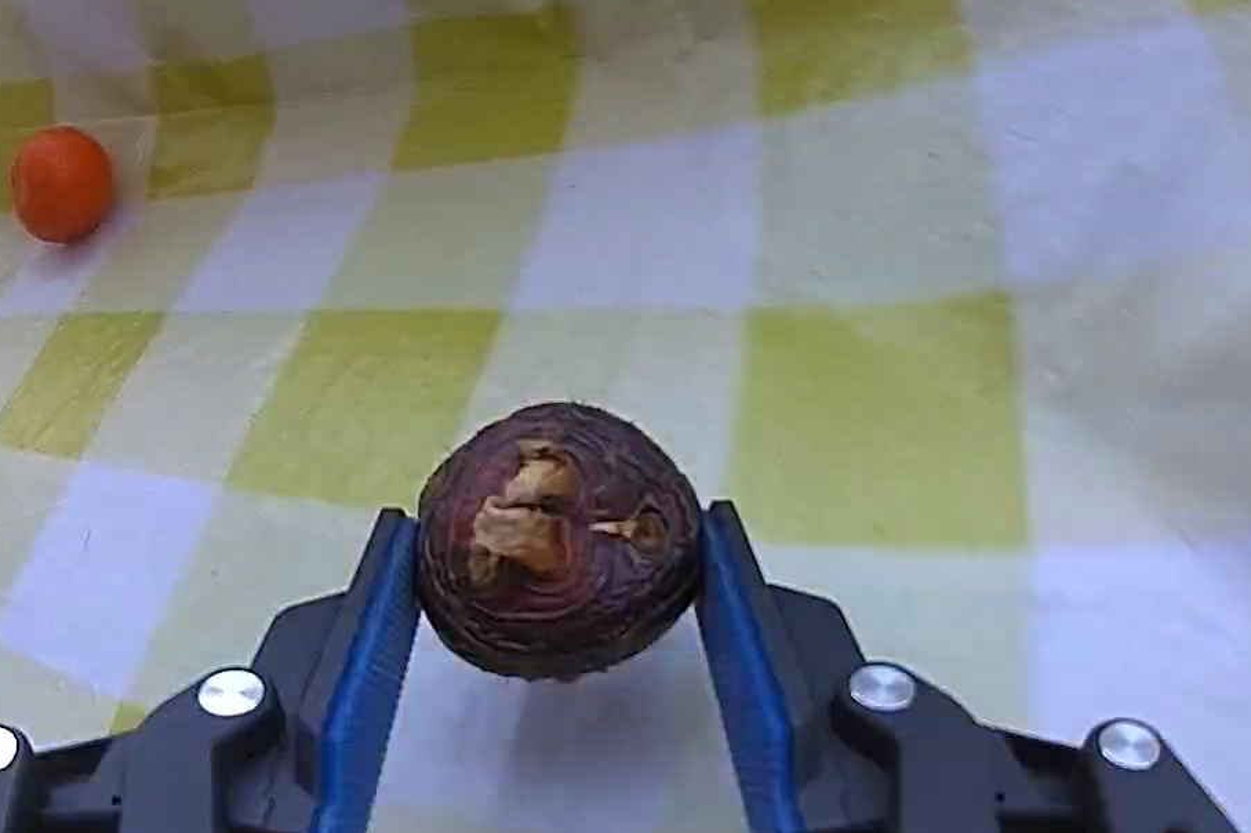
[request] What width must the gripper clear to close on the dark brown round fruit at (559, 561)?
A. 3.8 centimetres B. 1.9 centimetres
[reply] A
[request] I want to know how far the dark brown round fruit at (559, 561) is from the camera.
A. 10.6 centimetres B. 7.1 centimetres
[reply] A
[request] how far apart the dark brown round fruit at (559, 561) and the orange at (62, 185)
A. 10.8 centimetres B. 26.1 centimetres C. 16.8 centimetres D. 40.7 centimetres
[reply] B
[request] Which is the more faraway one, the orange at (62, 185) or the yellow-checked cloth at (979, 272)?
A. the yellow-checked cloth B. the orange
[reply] B
